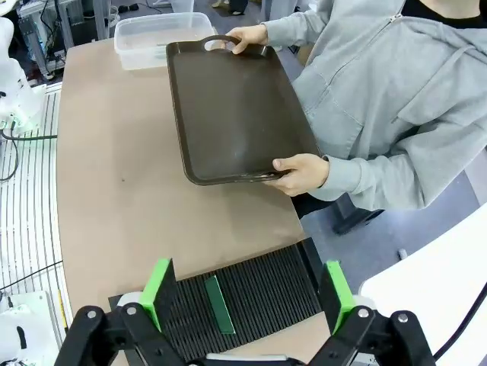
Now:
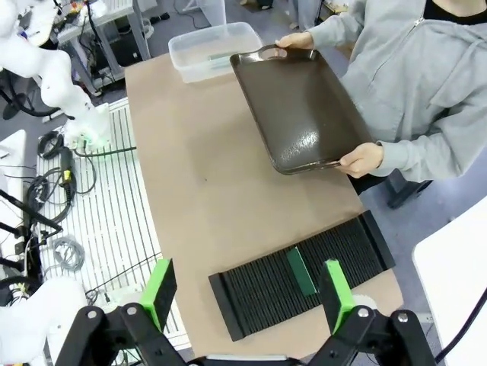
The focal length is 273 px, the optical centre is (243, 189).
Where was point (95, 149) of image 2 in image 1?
[23, 132]
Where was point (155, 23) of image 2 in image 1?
[123, 12]
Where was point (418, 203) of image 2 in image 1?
[366, 232]
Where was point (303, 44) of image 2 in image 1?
[256, 39]
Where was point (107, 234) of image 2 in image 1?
[19, 229]
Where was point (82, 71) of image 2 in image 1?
[38, 50]
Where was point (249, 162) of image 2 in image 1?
[177, 167]
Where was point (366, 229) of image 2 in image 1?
[304, 259]
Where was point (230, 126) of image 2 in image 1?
[162, 123]
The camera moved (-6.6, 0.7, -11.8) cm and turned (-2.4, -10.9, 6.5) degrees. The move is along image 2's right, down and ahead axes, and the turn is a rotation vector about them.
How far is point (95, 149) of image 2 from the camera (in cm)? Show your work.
In image 1: (23, 132)
Lens distortion: too large to triangulate
Depth by eye ≈ 99.3 cm
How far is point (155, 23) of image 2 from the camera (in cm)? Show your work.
In image 1: (123, 12)
Lens distortion: too large to triangulate
Depth by eye ≈ 245.2 cm
